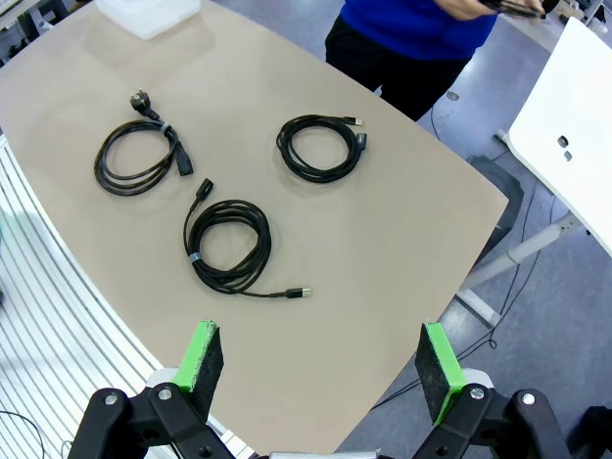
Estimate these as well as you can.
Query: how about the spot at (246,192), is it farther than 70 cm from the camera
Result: No
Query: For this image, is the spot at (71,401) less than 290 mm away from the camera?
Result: No
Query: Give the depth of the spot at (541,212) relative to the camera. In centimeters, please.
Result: 165.5 cm
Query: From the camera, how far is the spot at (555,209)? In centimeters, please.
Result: 166.9 cm
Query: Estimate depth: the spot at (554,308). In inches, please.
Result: 56.9 in
